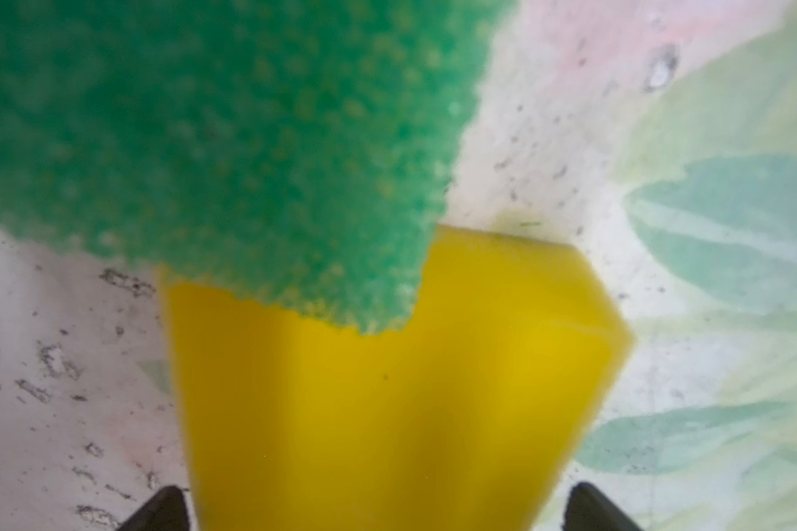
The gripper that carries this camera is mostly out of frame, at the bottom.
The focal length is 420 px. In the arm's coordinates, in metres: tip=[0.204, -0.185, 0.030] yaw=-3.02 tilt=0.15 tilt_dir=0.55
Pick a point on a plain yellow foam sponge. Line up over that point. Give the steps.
Plain yellow foam sponge: pixel (428, 502)
Where the gripper would land: (375, 515)
Offset right in the picture: about 0.011 m
Offset up in the picture: about 0.014 m
Picture right, in the arm's axes = (cos(yaw), sin(yaw)) = (cos(-3.02), sin(-3.02)) = (-0.993, -0.121)
Picture up, in the arm's axes = (-sin(yaw), cos(yaw)) = (0.121, -0.993)
Move = offset right * picture right + offset up * picture up = 0.011 * (-0.993, -0.121) + 0.014 * (0.121, -0.993) = (-0.009, -0.015) m
Target = tip + move = (0.204, -0.185) + (-0.009, -0.015) = (0.195, -0.200) m
Length of the move = sqrt((-0.009)^2 + (-0.015)^2) = 0.017 m
Lined up before moving (within 0.02 m)? 0.017 < 0.02, so yes
